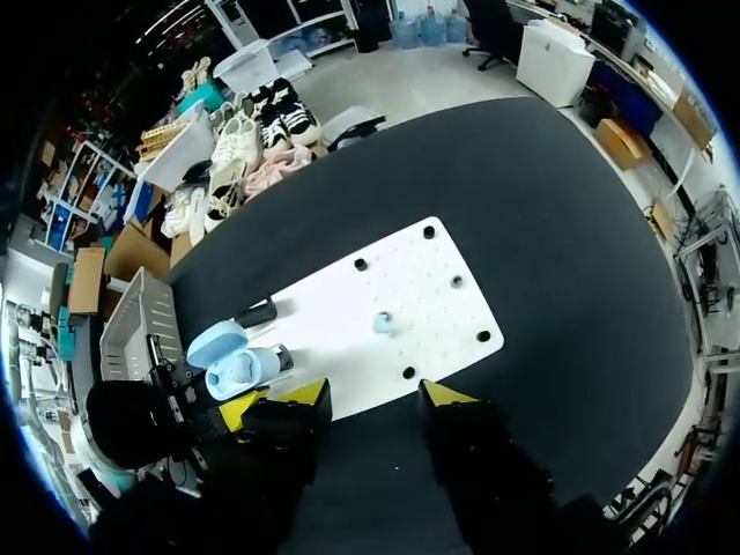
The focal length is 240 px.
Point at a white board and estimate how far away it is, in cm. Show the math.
Location: (327, 311)
Opposite edges: (337, 262), (401, 395)
Apparent span = sqrt((401 - 337)^2 + (395 - 262)^2) = 148 px
True span ≈ 15.8 cm
Depth = focal length * true span / apparent span = 240 * 15.8 / 148 = 25.6 cm
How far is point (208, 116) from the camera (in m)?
0.701
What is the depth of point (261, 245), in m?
0.308
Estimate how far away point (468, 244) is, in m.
0.252
